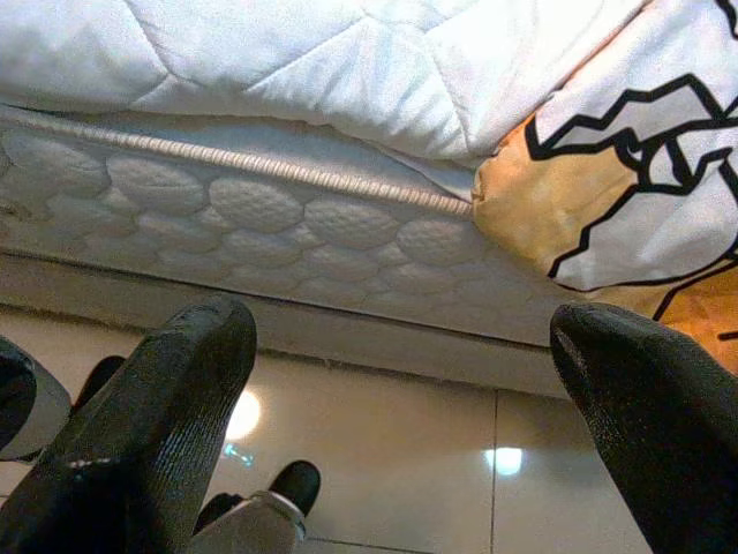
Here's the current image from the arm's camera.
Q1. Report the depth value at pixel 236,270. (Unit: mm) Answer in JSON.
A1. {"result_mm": 425}

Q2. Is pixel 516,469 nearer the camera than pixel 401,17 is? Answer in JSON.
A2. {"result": false}

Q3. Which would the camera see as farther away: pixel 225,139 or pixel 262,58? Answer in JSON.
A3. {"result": "pixel 225,139"}

